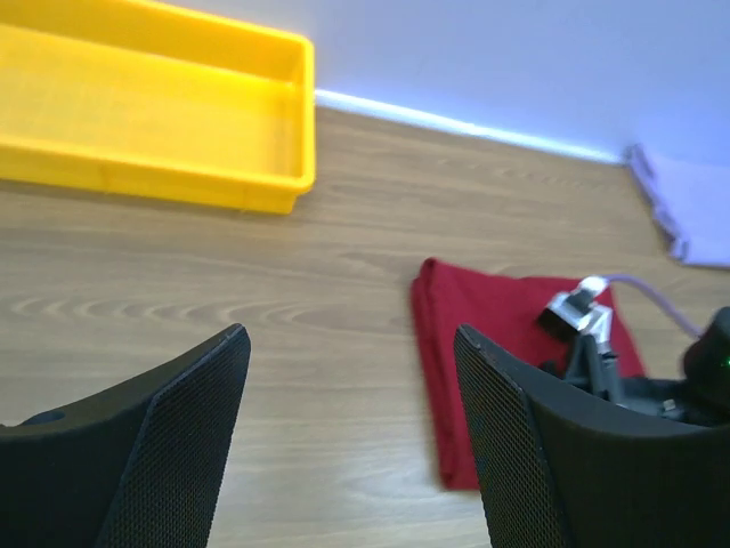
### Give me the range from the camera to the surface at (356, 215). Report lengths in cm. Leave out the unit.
50.2

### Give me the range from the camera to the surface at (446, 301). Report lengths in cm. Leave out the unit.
44.4

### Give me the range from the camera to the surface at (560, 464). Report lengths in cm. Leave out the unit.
7.1

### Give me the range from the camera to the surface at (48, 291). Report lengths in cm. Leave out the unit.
36.3

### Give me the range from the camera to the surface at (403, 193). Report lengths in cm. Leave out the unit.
54.1

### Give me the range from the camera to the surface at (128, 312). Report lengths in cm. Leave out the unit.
37.4

